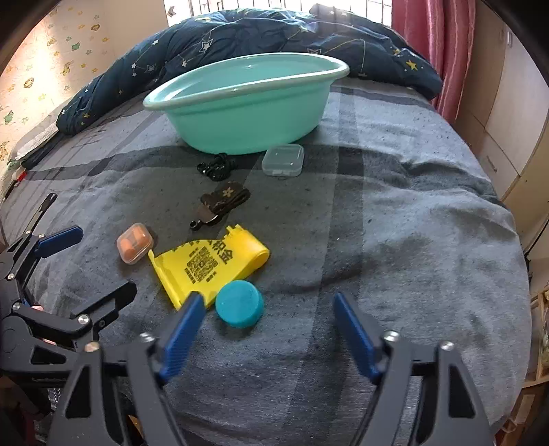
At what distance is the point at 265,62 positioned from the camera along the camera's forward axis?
28.3cm

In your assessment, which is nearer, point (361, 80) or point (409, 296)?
point (409, 296)

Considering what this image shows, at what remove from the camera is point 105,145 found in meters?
0.35

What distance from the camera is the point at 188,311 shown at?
9.2cm

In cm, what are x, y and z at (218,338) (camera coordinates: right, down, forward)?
(-3.4, 6.4, 12.1)

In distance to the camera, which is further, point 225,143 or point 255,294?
point 225,143

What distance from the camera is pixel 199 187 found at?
0.682ft

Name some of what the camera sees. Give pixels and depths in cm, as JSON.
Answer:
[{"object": "yellow card", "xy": [206, 264], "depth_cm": 14.8}, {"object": "round cap", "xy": [239, 304], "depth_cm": 12.5}]

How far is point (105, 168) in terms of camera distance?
0.27 meters

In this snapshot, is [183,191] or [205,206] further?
[183,191]

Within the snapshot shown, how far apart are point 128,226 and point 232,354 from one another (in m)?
0.17

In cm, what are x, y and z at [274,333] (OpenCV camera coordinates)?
(0.2, 5.9, 12.0)

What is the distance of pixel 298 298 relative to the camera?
0.440 ft

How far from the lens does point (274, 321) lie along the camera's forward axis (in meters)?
0.13

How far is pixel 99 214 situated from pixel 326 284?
0.27 m

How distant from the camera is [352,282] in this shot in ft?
0.44

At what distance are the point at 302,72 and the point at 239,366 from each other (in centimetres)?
38.9

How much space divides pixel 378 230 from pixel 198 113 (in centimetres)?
19.2
